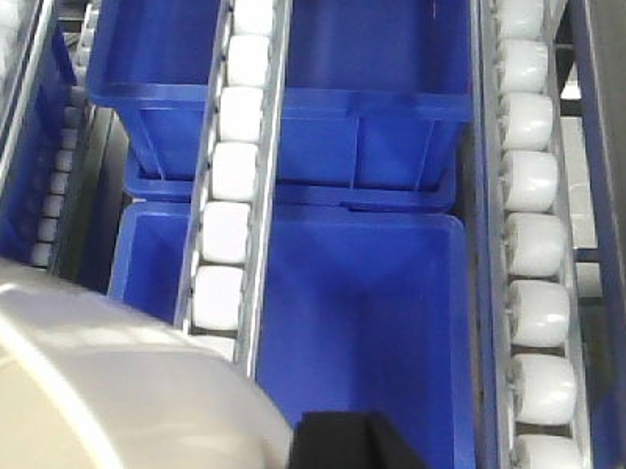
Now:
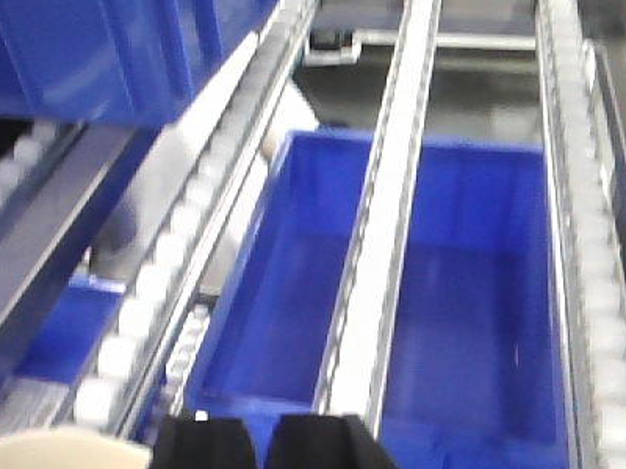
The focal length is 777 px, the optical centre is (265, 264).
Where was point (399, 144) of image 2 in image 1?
out of view
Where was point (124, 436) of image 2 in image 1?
[13, 136]
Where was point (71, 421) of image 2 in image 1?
out of view
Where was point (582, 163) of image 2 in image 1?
out of view
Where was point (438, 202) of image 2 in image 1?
out of view
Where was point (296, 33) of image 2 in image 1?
out of view
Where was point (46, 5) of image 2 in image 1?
out of view
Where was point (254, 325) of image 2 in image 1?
[154, 4]
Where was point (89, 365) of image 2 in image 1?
out of view
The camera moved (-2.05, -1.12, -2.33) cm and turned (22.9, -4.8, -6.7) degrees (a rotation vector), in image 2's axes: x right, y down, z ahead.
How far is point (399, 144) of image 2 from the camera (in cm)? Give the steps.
Same point in image 1: out of view, so can't triangulate
Depth ≈ 65.4 cm
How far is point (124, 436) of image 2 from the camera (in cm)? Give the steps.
Same point in image 1: (13, 136)
Lens distortion: small
Corrected for the turn = (13, 136) rotated by (-22.9, 4.8, 6.7) degrees = (80, 425)
Parallax in x = 80 - 124 = -44 px
Pixels from centre = 80 - 265 = -185 px
Depth = (focal length × move right - pixels from centre × move ahead) / parallax = (777 × (-2.05) - (-185) × (-2.33)) / (-44) = (-1592.85 - 431.05) / (-44) = -2023.9 / (-44) = 46.0 cm
